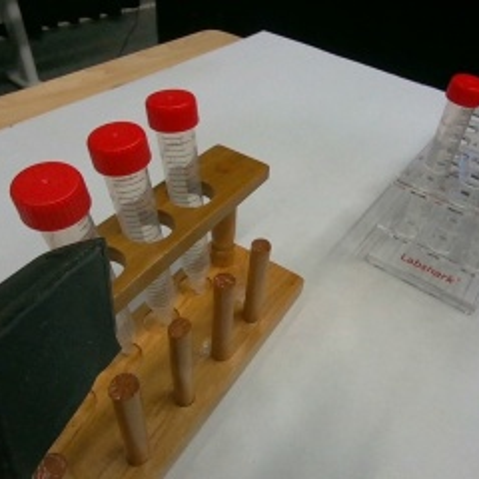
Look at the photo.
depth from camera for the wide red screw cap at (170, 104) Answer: 173 mm.
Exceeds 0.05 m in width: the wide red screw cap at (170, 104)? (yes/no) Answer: No.
